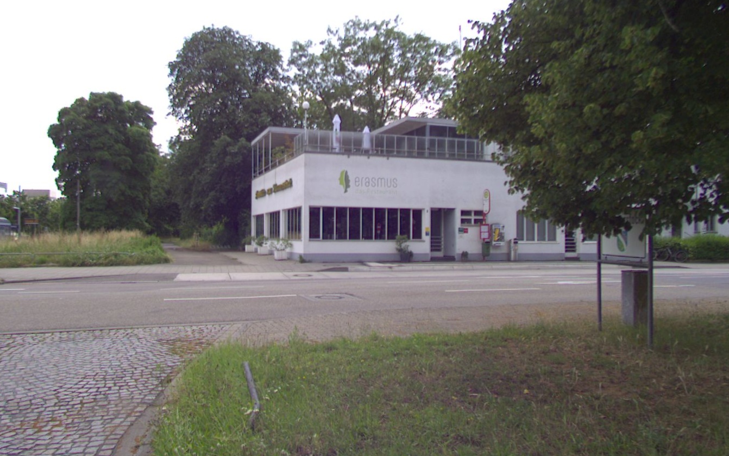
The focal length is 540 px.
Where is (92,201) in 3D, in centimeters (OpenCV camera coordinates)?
(-3361, -320, 6363)

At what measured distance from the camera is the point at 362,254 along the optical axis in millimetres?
25574

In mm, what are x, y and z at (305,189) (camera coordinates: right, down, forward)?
(-2715, -1694, 24564)

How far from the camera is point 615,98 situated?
614 cm

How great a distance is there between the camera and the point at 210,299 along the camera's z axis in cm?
1292

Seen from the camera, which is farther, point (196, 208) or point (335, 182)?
point (196, 208)

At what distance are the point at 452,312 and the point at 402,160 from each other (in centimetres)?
1700

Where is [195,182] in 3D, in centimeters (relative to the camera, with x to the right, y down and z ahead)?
(-1225, -319, 3822)

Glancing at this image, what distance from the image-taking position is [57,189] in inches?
2457

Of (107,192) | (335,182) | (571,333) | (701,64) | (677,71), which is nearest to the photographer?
(677,71)

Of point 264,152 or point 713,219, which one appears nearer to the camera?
point 713,219

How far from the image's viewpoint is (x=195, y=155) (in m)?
38.7

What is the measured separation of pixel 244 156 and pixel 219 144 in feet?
12.2

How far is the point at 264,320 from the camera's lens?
397 inches

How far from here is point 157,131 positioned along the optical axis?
7144cm

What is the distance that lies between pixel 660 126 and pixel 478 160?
23.9 metres

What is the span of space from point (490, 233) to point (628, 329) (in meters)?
20.7

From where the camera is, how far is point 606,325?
897 centimetres

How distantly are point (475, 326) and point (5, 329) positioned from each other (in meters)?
7.93

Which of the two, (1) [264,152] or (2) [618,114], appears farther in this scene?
(1) [264,152]

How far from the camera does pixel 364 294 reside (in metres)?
14.5

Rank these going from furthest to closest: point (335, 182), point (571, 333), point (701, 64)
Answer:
point (335, 182) → point (571, 333) → point (701, 64)

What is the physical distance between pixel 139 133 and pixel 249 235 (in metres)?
37.8
